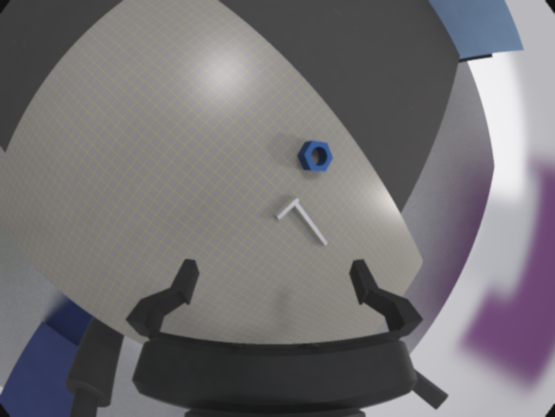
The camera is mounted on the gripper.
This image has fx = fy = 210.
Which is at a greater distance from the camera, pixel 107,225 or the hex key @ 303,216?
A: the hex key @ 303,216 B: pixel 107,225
A
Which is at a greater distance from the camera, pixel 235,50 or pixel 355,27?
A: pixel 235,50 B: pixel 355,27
B
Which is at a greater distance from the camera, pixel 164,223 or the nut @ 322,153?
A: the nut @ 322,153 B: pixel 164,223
A
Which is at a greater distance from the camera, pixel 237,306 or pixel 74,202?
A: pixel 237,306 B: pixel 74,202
A
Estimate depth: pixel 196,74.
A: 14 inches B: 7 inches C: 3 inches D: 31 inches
B
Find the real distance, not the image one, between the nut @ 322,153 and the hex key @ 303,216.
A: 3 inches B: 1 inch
A
